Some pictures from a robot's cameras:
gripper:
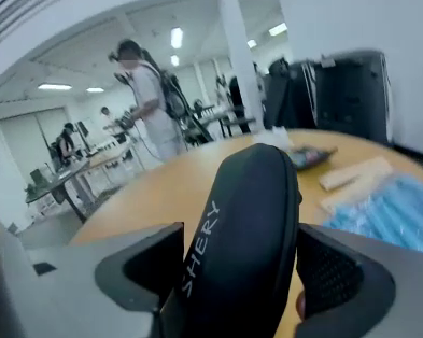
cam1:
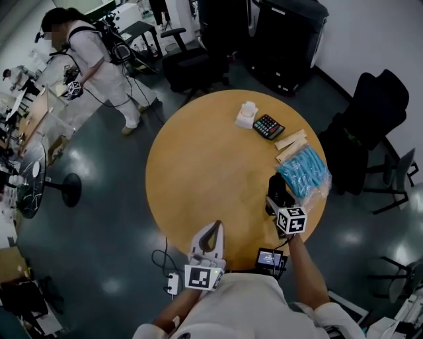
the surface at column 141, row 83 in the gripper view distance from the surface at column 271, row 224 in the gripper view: 1.31 meters
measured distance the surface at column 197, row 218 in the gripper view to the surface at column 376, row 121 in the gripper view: 1.36 meters
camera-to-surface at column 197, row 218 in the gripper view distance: 0.39 meters
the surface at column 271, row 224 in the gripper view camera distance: 0.10 meters
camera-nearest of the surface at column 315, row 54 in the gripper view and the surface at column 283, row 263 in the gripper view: the surface at column 283, row 263 in the gripper view
